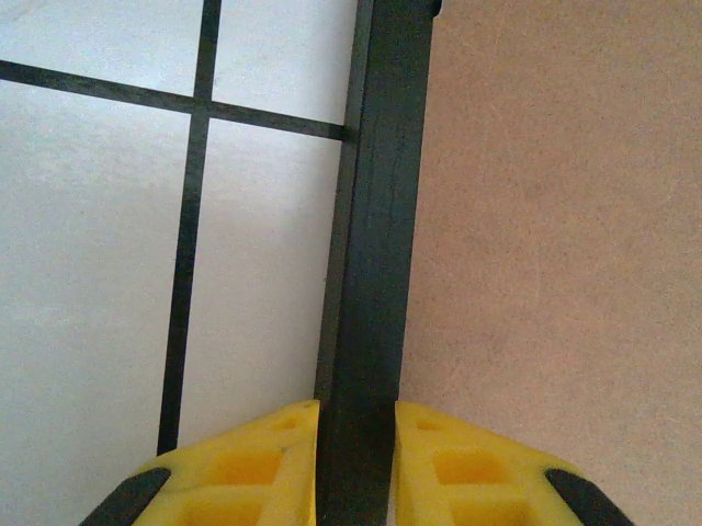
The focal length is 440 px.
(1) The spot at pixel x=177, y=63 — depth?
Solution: 0.094m
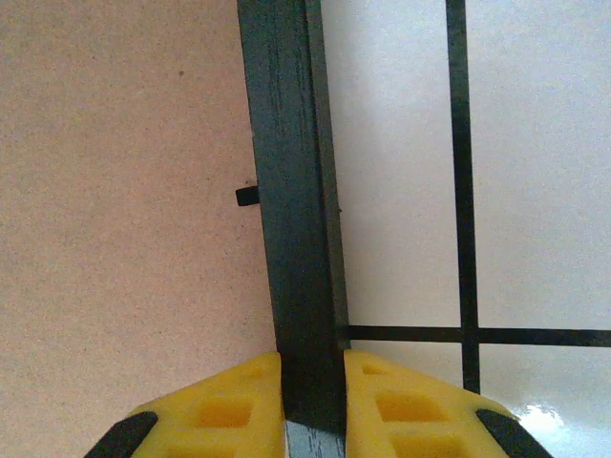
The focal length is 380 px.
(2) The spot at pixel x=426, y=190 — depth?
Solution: 0.088m
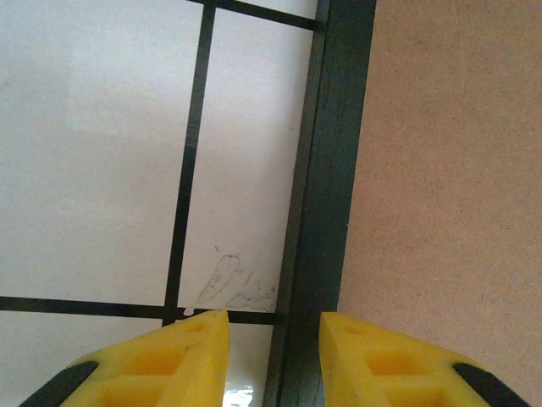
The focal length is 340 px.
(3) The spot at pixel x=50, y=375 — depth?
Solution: 0.095m
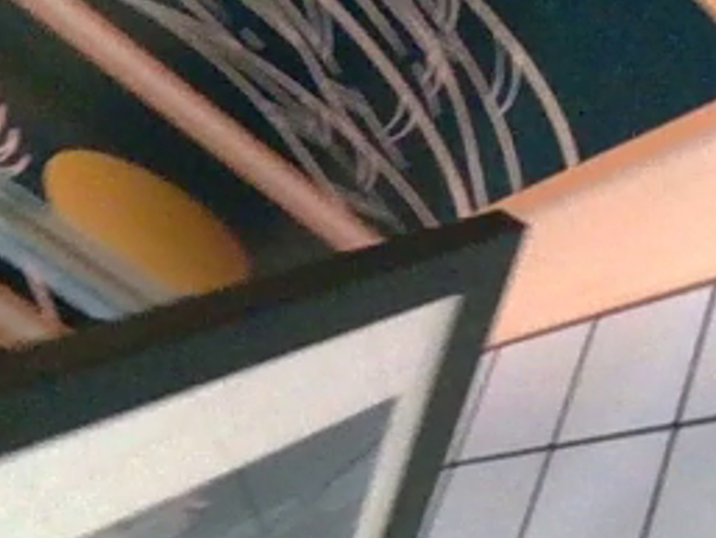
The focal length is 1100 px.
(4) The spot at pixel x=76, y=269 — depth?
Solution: 0.918m
